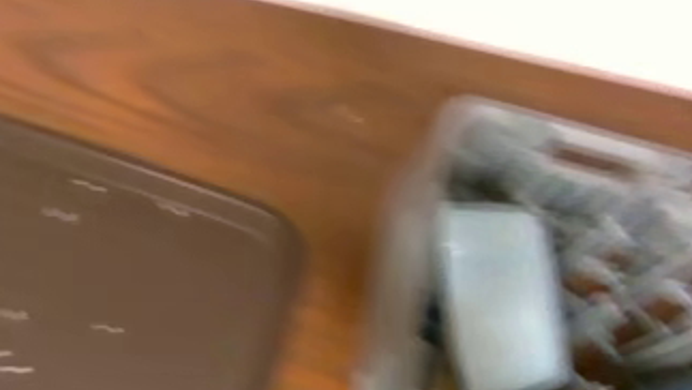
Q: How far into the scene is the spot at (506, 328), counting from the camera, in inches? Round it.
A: Around 15 inches.
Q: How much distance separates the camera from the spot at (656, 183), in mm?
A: Around 490 millimetres.
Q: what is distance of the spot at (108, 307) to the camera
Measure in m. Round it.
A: Around 0.44 metres.
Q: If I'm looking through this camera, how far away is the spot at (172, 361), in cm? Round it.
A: Around 44 centimetres.
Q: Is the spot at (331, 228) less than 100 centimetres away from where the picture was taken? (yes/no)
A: Yes.
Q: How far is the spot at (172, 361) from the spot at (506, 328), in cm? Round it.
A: Around 20 centimetres.
